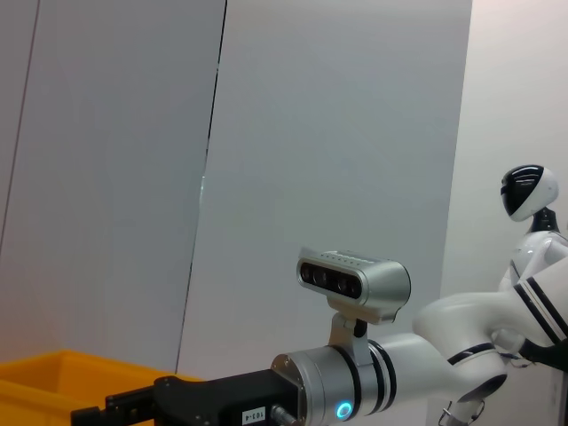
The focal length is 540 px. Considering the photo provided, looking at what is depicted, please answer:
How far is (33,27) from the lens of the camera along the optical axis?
0.526m

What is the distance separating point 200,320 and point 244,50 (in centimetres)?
46.7

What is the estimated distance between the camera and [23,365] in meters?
0.542

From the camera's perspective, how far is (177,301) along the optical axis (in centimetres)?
90.4

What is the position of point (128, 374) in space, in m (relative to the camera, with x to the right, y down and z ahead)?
(-0.163, 0.174, 0.592)

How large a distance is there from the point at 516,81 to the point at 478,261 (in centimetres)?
83.7

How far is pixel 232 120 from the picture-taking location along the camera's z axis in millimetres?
925

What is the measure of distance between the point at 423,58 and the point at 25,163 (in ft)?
1.972

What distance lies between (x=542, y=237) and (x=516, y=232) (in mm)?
511

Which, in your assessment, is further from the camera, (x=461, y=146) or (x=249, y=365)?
(x=461, y=146)

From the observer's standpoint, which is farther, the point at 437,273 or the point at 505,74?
the point at 505,74

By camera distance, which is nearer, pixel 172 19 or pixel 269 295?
pixel 172 19

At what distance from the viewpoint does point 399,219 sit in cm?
84.0

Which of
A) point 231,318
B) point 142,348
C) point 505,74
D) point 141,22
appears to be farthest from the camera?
point 505,74

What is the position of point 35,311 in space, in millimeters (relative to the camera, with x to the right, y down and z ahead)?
(-252, 100, 568)

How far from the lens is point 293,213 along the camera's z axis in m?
0.886

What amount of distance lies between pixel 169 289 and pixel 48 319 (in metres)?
0.286

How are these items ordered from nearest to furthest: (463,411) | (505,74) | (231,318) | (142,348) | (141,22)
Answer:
1. (141,22)
2. (142,348)
3. (231,318)
4. (463,411)
5. (505,74)

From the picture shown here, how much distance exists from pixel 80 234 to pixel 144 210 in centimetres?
14.3

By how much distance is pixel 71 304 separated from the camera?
0.624 m

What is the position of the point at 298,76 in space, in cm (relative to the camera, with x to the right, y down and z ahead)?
(3.4, -23.0, 89.9)

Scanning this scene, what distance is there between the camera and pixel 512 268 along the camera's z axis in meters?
2.091

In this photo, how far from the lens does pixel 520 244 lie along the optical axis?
6.752 ft
